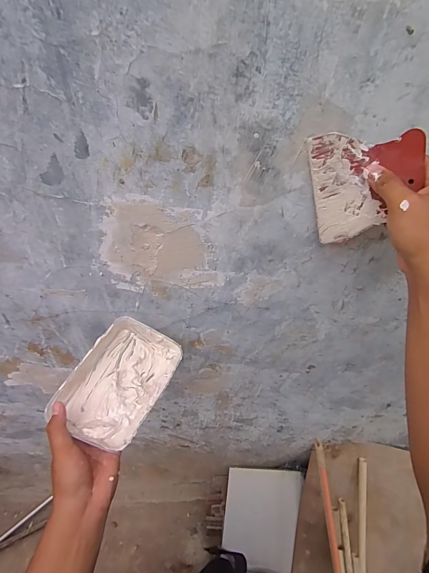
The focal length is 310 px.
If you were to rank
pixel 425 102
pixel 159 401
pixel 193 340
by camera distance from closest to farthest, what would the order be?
pixel 425 102, pixel 193 340, pixel 159 401

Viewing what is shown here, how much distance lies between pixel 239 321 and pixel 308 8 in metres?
0.407

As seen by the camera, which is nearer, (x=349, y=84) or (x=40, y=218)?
(x=349, y=84)

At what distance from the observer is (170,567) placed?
1.228m

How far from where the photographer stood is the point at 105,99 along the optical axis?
291mm

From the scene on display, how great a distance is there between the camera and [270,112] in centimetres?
29.9

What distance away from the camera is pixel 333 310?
517 millimetres

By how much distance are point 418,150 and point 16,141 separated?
1.306 feet

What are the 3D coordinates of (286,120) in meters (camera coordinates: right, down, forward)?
(0.072, -0.165, 0.305)

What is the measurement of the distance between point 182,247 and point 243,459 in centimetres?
91.5

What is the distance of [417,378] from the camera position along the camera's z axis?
0.310 meters

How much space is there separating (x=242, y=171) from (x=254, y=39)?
11.6cm

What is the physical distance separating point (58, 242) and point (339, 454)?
1.013 m

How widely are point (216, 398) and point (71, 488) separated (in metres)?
0.423

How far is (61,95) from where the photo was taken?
0.288 metres

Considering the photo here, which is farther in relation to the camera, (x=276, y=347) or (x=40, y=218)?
(x=276, y=347)

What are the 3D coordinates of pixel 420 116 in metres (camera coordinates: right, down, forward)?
(0.204, -0.168, 0.300)

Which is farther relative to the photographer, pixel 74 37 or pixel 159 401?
pixel 159 401

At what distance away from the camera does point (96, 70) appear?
274 mm

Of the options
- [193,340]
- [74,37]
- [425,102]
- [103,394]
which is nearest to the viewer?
[74,37]

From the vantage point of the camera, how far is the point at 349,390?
73.1 centimetres

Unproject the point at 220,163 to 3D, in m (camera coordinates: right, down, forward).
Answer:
(0.007, -0.133, 0.335)

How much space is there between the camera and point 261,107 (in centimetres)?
29.6
